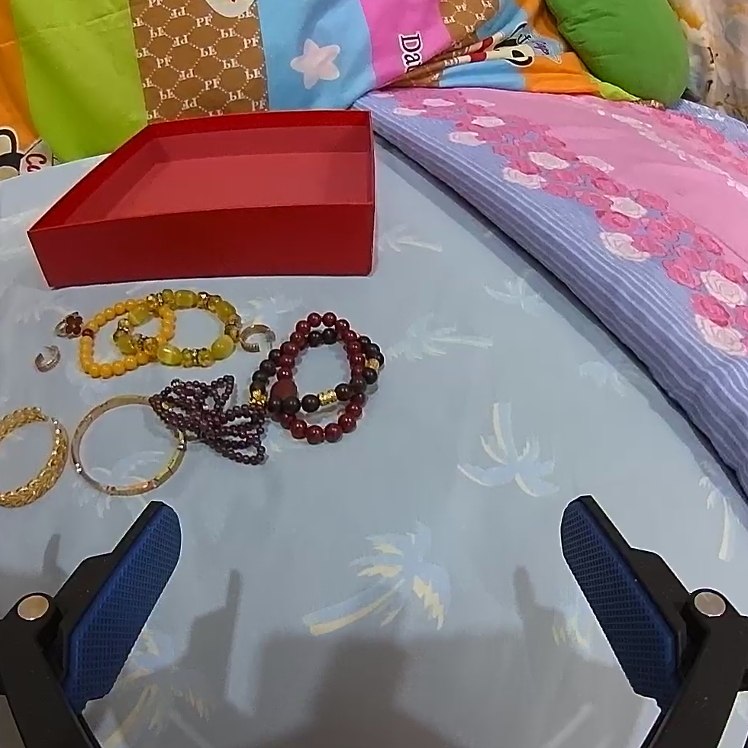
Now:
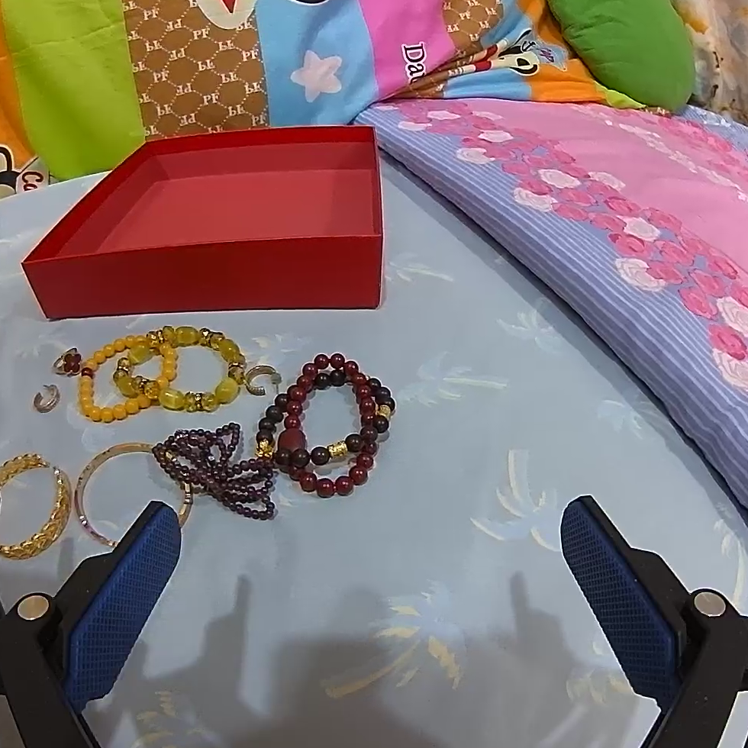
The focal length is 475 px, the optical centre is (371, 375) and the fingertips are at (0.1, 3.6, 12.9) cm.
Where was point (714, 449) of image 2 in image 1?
[697, 408]
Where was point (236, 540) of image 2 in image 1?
[227, 482]
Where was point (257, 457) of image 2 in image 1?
[250, 404]
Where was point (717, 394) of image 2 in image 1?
[699, 355]
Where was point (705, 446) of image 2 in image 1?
[688, 406]
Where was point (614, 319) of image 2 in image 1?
[599, 286]
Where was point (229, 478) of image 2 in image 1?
[222, 425]
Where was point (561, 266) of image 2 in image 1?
[547, 238]
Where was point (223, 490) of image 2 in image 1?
[216, 437]
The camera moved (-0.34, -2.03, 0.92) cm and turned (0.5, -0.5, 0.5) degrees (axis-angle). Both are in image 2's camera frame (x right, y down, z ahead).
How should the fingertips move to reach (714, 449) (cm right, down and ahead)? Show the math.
In image 1: (697, 408)
Lens distortion: too large to triangulate
Estimated depth ≈ 19.0 cm
Right of the camera ≈ 17.2 cm
Down from the camera ≈ 3.8 cm
Offset = (right, down, depth) - fingertips = (17.2, 3.8, 19.0) - (0.1, 3.6, 12.9) = (17.1, 0.2, 6.1) cm
If I closed now, would that point be between the fingertips? no
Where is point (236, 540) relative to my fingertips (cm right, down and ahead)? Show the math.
In image 1: (227, 482)
Lens distortion: too large to triangulate
Estimated depth ≈ 18.2 cm
Right of the camera ≈ -5.6 cm
Down from the camera ≈ 6.8 cm
Offset = (right, down, depth) - fingertips = (-5.6, 6.8, 18.2) - (0.1, 3.6, 12.9) = (-5.7, 3.2, 5.3) cm
If I closed now, would that point be between the fingertips? no
